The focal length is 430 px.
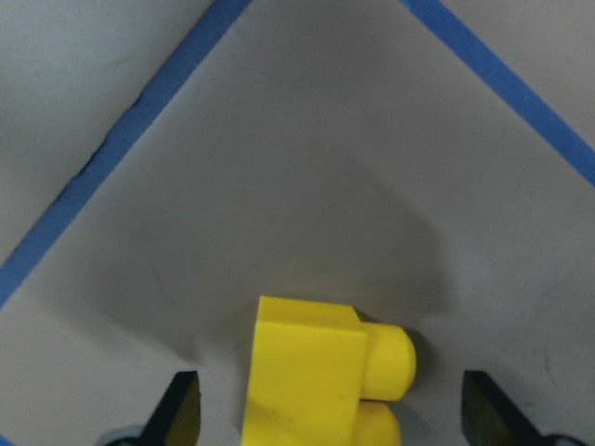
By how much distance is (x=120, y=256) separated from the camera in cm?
16.7

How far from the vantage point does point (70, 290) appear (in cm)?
16.8

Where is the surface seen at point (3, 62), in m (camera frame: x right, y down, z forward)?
(-0.109, -0.059, 0.157)

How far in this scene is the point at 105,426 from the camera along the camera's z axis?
0.175 metres

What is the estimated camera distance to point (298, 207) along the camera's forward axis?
0.549ft

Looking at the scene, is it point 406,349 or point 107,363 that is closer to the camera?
point 406,349

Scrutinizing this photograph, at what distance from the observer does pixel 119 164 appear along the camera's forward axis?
163 millimetres

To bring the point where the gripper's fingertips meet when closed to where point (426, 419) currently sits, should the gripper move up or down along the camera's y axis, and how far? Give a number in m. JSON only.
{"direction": "down", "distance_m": 0.024}

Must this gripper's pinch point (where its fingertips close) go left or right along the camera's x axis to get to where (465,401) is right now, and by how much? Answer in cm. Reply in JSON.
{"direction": "right", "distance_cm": 4.2}

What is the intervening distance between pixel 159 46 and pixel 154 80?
1.2cm

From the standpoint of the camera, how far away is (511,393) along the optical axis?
0.180 m

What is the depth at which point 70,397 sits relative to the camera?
0.173m

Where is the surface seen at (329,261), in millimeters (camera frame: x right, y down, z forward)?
(12, 15, 170)

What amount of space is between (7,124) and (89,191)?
0.038 meters

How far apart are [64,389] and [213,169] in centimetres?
10.7

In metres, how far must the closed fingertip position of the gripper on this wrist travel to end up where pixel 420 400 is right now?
0.045

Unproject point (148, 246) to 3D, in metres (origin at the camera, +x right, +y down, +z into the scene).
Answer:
(-0.059, 0.008, 0.167)

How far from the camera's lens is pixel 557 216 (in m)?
0.171

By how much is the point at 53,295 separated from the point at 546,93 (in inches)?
8.11

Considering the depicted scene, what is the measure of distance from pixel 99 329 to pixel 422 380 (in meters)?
0.132

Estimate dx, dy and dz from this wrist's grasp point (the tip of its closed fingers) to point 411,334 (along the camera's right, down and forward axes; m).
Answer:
(0.033, -0.013, 0.015)

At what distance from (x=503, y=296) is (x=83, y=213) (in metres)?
0.169

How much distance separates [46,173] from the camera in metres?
0.162
